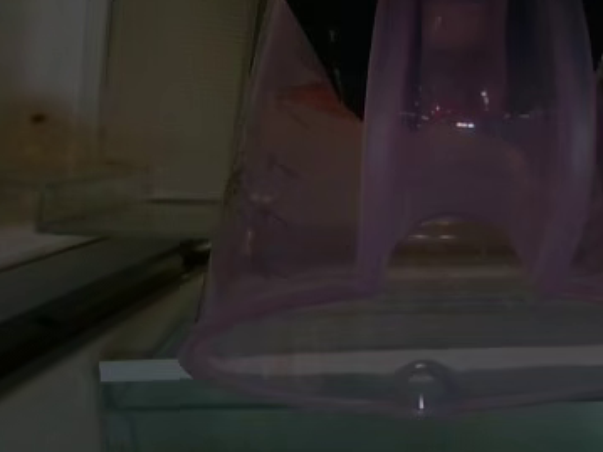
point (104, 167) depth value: 34.8 cm
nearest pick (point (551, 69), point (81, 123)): point (551, 69)
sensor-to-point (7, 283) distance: 29.8 cm
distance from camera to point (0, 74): 31.3 cm
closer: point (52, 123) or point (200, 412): point (52, 123)
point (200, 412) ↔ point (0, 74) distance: 20.4 cm
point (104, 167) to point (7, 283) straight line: 7.7 cm
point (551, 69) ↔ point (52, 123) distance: 30.3 cm
